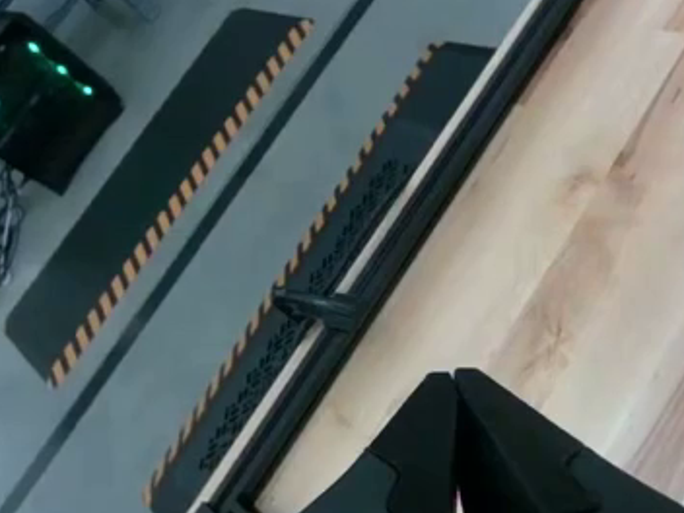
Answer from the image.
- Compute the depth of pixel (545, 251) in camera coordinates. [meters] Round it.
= 0.4
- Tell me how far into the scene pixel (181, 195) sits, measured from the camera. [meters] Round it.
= 2.1
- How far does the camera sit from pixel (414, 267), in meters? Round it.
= 0.5
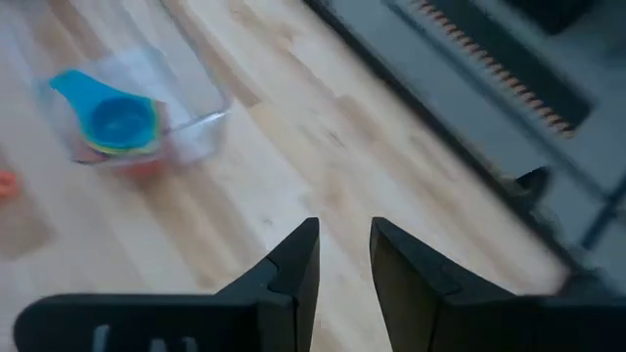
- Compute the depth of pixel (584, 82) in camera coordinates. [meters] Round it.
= 2.1
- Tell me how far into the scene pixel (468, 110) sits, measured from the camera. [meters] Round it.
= 1.8
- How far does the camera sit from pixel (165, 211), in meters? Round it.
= 0.4
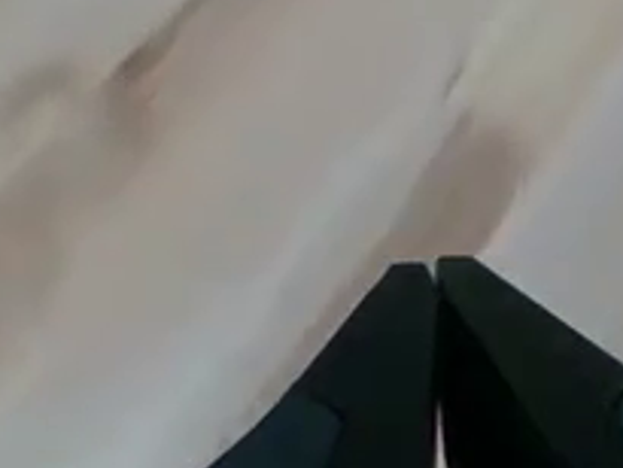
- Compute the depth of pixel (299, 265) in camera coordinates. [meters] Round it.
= 0.3
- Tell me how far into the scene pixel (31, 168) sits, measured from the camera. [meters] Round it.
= 0.3
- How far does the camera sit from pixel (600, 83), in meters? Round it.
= 0.3
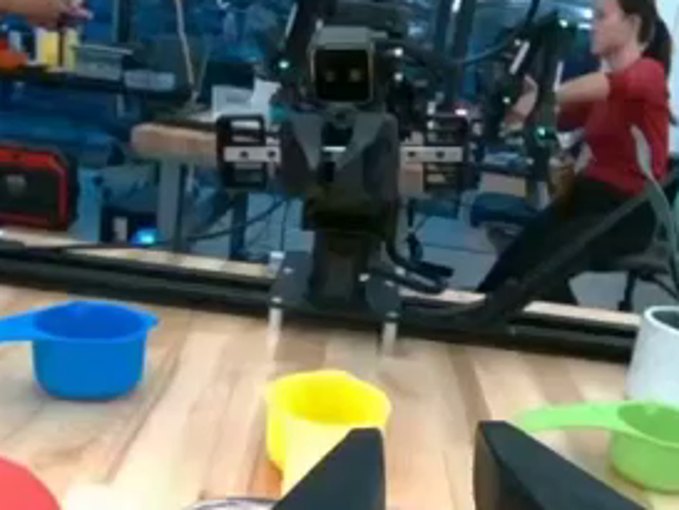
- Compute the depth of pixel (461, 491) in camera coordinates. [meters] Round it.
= 0.5
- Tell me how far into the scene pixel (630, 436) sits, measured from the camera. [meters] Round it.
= 0.5
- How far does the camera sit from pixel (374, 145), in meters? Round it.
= 0.5
